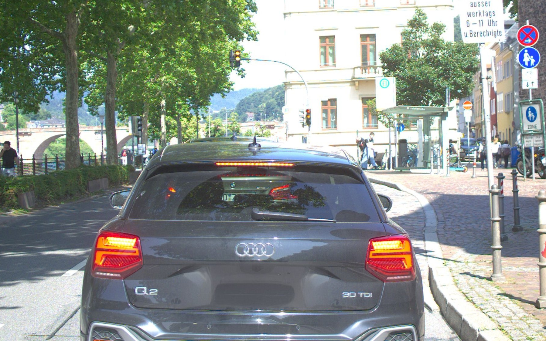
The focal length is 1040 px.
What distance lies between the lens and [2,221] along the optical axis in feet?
74.7

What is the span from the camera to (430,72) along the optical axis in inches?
1673

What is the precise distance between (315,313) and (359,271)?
301 millimetres

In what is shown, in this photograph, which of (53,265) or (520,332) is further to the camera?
(53,265)

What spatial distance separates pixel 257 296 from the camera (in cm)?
504

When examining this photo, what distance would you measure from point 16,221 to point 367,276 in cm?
1908

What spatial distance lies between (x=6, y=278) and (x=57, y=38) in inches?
1166

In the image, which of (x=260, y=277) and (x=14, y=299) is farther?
(x=14, y=299)

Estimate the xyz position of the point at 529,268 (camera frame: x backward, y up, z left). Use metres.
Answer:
(-10.55, -0.99, -2.60)

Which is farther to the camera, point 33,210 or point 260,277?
point 33,210

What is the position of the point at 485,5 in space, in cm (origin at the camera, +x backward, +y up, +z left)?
(-1097, 173, -223)

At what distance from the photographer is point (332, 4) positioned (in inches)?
2716

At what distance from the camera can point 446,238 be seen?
14.9m

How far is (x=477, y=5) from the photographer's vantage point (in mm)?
10950

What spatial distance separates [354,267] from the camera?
4913mm

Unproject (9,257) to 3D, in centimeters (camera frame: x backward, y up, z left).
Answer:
(-1462, -122, 371)

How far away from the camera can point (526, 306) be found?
27.2 feet

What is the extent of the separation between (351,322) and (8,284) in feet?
23.8

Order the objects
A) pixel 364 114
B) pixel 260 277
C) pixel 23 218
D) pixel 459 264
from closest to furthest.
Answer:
1. pixel 260 277
2. pixel 459 264
3. pixel 23 218
4. pixel 364 114

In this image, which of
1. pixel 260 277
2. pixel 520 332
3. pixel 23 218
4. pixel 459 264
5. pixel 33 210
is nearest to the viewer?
pixel 260 277

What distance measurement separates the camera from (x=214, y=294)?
493 centimetres

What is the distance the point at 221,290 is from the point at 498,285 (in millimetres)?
5127

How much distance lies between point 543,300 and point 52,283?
532 centimetres
